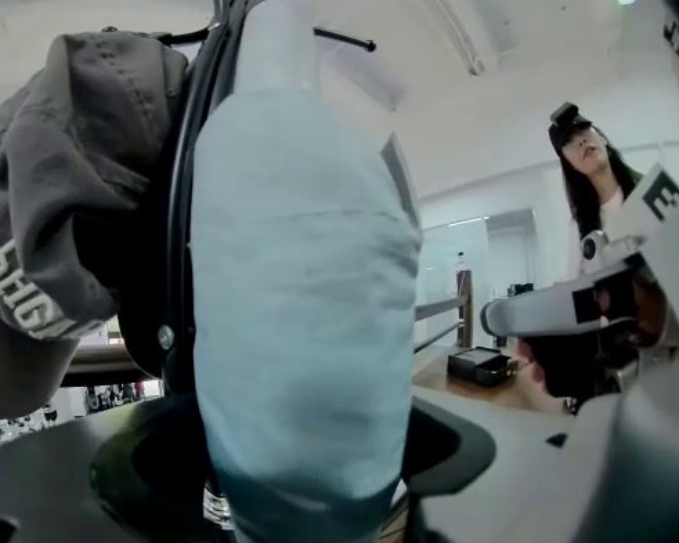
The Euclidean distance from point (x=342, y=249) to the pale blue roll at (x=303, y=343) measures three centimetres.
The camera is separated from point (x=263, y=350) by six centimetres.
The distance between the lens and the pale blue roll at (x=303, y=343) is six centimetres.
Relative to the camera, point (x=309, y=236) sits at a depth of six centimetres.
